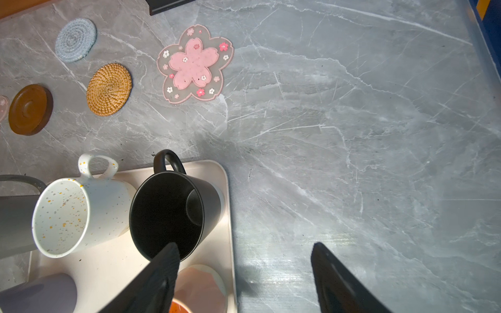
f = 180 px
How far do I need to slide sideways to line up with the black cup at (173, 211) in cm?
Answer:
Just about 9.9 centimeters to the left.
How far off is the black cup at (173, 211) from whoever took this picture in cm?
Answer:
The depth is 25.4 centimeters.
